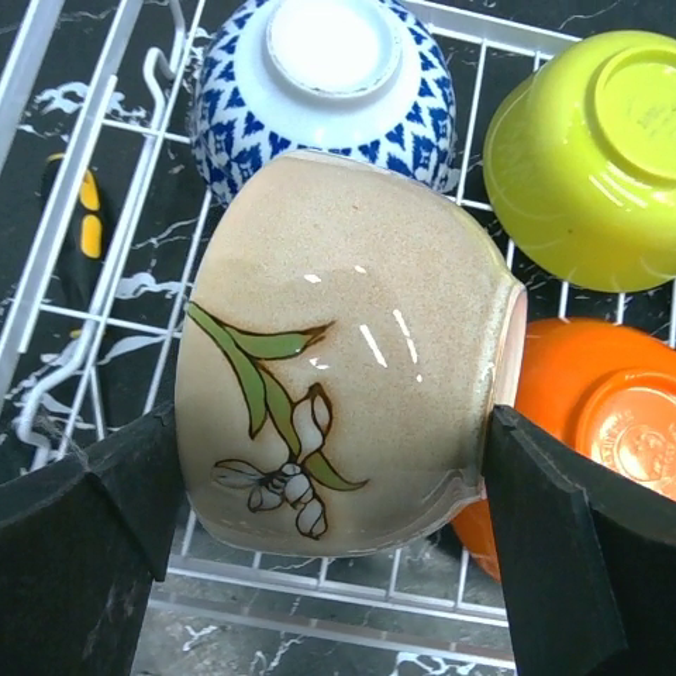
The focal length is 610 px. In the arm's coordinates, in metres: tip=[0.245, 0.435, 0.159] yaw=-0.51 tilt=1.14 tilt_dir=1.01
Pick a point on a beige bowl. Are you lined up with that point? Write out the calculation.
Beige bowl: at (351, 344)
Going straight down, the gripper lands at: (335, 416)
Error right in the picture: about 0.002 m
Error up in the picture: about 0.011 m
Picture right, in the arm's axes = (cos(yaw), sin(yaw)) = (cos(-0.51), sin(-0.51)) = (0.873, -0.488)
Picture up, in the arm's axes = (-sin(yaw), cos(yaw)) = (0.488, 0.873)
Move = error right * picture right + error up * picture up = 0.002 * (0.873, -0.488) + 0.011 * (0.488, 0.873) = (0.007, 0.009) m
Goal = tip + move = (0.245, 0.435) + (0.007, 0.009) = (0.252, 0.444) m
Distance to move = sqrt(0.007^2 + 0.009^2) = 0.011 m
Lined up (within 0.02 m)? 0.011 < 0.02, so yes
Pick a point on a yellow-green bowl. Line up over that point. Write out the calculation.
Yellow-green bowl: at (617, 151)
Going straight down, the gripper lands at: (335, 416)
Error right in the picture: about 0.106 m
Error up in the picture: about 0.105 m
Picture right, in the arm's axes = (cos(yaw), sin(yaw)) = (cos(-0.51), sin(-0.51)) = (0.873, -0.488)
Picture up, in the arm's axes = (-sin(yaw), cos(yaw)) = (0.488, 0.873)
Move = error right * picture right + error up * picture up = 0.106 * (0.873, -0.488) + 0.105 * (0.488, 0.873) = (0.144, 0.040) m
Goal = tip + move = (0.245, 0.435) + (0.144, 0.040) = (0.389, 0.475) m
Distance to move = sqrt(0.144^2 + 0.040^2) = 0.149 m
Already lined up (within 0.02 m)? 0.149 >= 0.02, so no
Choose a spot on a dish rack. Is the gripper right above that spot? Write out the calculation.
Dish rack: at (385, 587)
Going straight down, the gripper lands at: (335, 416)
Error right in the picture: about 0.031 m
Error up in the picture: about -0.056 m
Picture right, in the arm's axes = (cos(yaw), sin(yaw)) = (cos(-0.51), sin(-0.51)) = (0.873, -0.488)
Picture up, in the arm's axes = (-sin(yaw), cos(yaw)) = (0.488, 0.873)
Move = error right * picture right + error up * picture up = 0.031 * (0.873, -0.488) + (-0.056) * (0.488, 0.873) = (0.000, -0.064) m
Goal = tip + move = (0.245, 0.435) + (0.000, -0.064) = (0.245, 0.371) m
Distance to move = sqrt(0.000^2 + (-0.064)^2) = 0.064 m
Lined up (within 0.02 m)? 0.064 >= 0.02, so no
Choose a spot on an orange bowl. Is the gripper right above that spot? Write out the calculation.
Orange bowl: at (617, 395)
Going straight down, the gripper lands at: (335, 416)
Error right in the picture: about 0.096 m
Error up in the picture: about 0.013 m
Picture right, in the arm's axes = (cos(yaw), sin(yaw)) = (cos(-0.51), sin(-0.51)) = (0.873, -0.488)
Picture up, in the arm's axes = (-sin(yaw), cos(yaw)) = (0.488, 0.873)
Move = error right * picture right + error up * picture up = 0.096 * (0.873, -0.488) + 0.013 * (0.488, 0.873) = (0.090, -0.035) m
Goal = tip + move = (0.245, 0.435) + (0.090, -0.035) = (0.335, 0.400) m
Distance to move = sqrt(0.090^2 + (-0.035)^2) = 0.097 m
Lined up (within 0.02 m)? 0.097 >= 0.02, so no
